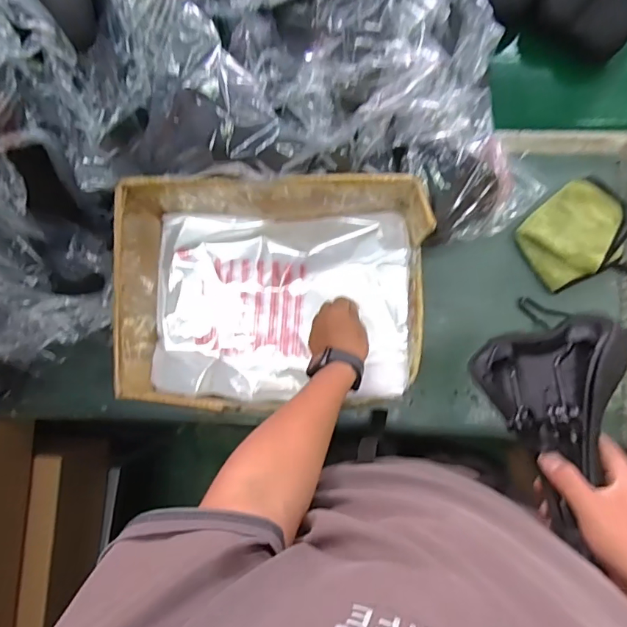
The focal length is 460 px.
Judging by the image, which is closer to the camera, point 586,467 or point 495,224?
point 586,467

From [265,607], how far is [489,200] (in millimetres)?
705

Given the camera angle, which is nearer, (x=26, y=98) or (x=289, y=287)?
(x=26, y=98)

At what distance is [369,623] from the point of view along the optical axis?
0.213 m

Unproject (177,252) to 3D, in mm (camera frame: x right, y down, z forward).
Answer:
(-217, -97, 738)

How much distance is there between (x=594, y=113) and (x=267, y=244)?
3.234 ft

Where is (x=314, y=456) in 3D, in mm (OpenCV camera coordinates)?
(1, 153, 492)

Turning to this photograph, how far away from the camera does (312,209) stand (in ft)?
2.342

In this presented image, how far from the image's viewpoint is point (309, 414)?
519mm

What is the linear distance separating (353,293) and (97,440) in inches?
27.62

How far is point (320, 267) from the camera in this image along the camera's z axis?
2.465ft

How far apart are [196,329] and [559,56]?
836 millimetres

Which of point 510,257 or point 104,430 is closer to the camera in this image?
point 510,257

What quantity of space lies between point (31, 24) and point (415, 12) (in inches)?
18.08

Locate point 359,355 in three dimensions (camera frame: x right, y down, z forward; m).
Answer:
(0.061, 0.056, 0.621)

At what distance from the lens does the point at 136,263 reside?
0.652 meters

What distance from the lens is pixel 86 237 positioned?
0.718m

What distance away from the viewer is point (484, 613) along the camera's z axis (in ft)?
0.776

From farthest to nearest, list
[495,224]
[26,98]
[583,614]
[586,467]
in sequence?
[495,224], [26,98], [586,467], [583,614]

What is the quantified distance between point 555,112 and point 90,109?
83.5 cm

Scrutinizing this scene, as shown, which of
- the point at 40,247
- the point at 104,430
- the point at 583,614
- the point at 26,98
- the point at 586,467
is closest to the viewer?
the point at 583,614

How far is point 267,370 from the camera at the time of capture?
742 mm

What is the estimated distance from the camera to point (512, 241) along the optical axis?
0.797 meters
